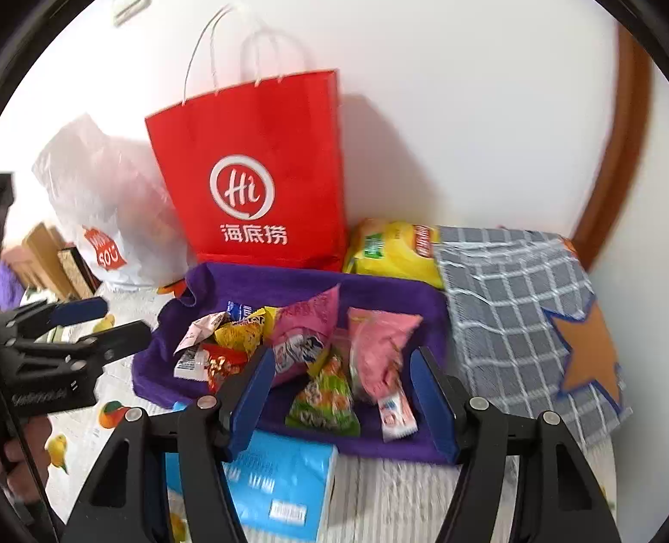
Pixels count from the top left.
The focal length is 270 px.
Query: What's the camera depth reading for pixel [442, 314]?
[A] 8.5 cm
[B] 15.6 cm
[C] 29.0 cm
Result: [C]
Query: What depth would a depth sensor at the camera report for pixel [308, 358]?
[A] 8.4 cm
[B] 24.4 cm
[C] 14.3 cm
Result: [B]
Query: Tell me the distance between the camera and pixel [220, 105].
[A] 87.8 cm
[B] 10.2 cm
[C] 42.8 cm
[D] 20.9 cm
Result: [D]
Query: what depth is pixel [170, 334] at
[A] 55.7 cm
[B] 28.0 cm
Result: [B]
Query: Quick one: depth of pixel [192, 387]?
[A] 15.2 cm
[B] 25.1 cm
Result: [B]
Query: Which one is more distant from the lens: pixel [235, 74] or pixel [289, 134]?
[A] pixel [235, 74]
[B] pixel [289, 134]
Result: [A]
